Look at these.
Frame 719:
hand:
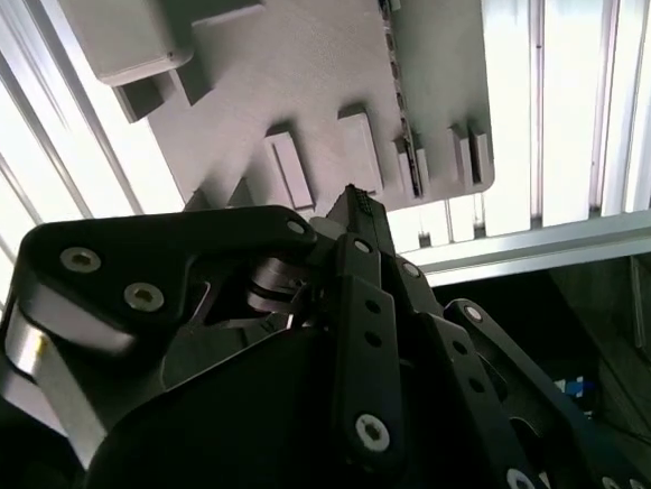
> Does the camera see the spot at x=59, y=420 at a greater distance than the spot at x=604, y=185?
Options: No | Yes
No
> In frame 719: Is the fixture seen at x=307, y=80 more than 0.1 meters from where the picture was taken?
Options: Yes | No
Yes
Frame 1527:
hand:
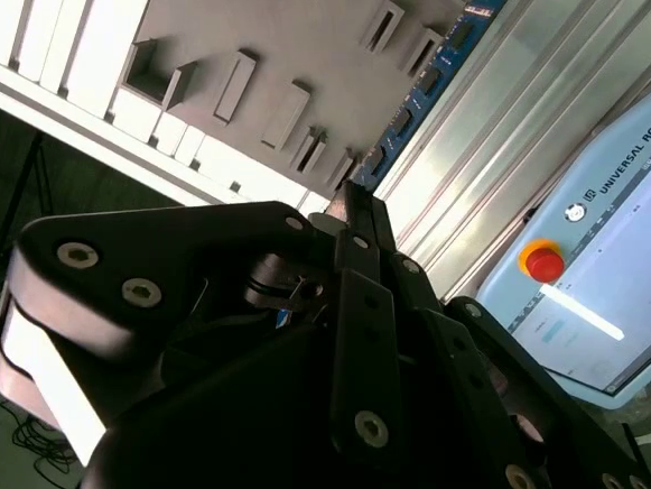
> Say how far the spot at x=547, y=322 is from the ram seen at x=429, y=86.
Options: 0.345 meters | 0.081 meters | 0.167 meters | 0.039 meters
0.345 meters
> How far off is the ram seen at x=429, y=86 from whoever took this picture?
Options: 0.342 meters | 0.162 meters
0.162 meters
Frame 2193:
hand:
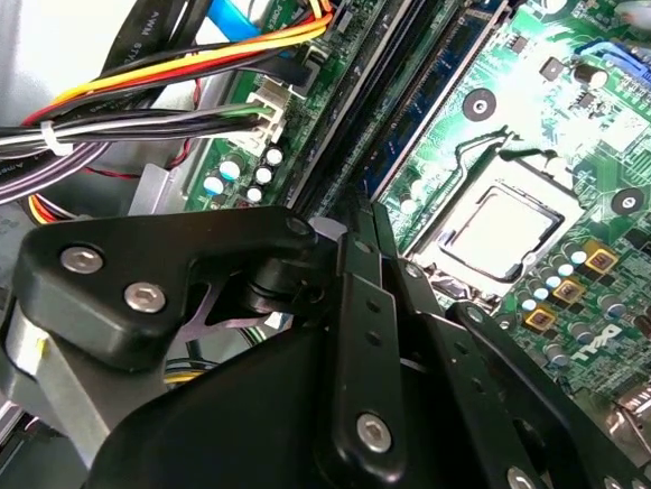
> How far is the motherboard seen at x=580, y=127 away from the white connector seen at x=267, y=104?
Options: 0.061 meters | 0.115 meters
0.115 meters
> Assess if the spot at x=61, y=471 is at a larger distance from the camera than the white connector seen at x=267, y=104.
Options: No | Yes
Yes
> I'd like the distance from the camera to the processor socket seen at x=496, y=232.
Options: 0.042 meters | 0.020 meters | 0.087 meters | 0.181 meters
0.181 meters
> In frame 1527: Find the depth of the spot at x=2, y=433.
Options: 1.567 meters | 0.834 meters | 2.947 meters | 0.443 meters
1.567 meters
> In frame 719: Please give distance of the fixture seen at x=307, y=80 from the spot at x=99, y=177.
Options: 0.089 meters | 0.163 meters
0.163 meters
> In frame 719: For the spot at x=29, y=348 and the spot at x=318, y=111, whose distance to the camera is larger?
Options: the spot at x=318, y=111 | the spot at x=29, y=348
the spot at x=318, y=111
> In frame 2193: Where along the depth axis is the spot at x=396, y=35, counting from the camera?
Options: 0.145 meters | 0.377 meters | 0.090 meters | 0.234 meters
0.145 meters
